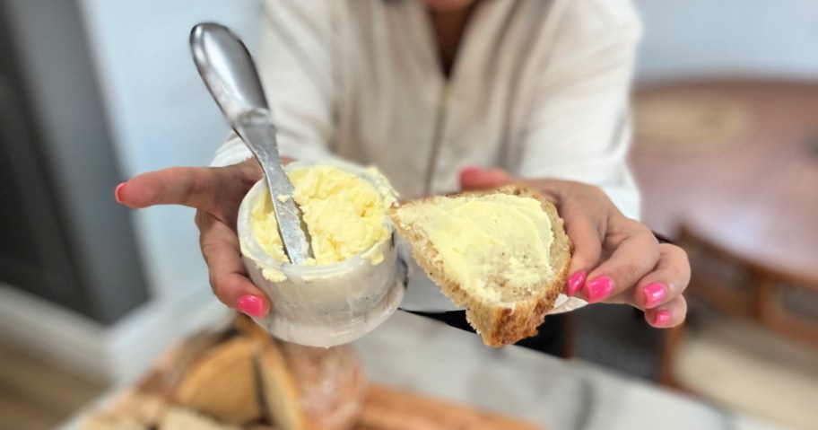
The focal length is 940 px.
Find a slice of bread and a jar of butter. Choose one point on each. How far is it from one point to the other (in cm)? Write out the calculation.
Slice of bread: at (498, 280), depth ≈ 46.2 cm
Jar of butter: at (336, 259), depth ≈ 45.8 cm
Gap in the image plane ≈ 8.0 cm
Depth gap = 46.2 - 45.8 = 0.4 cm
Distance = √(gap in the image plane² + depth gap²) = √(8.0² + 0.4²) = 8.0 cm
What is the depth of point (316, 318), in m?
0.470
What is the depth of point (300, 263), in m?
0.454
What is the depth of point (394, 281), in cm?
48.2
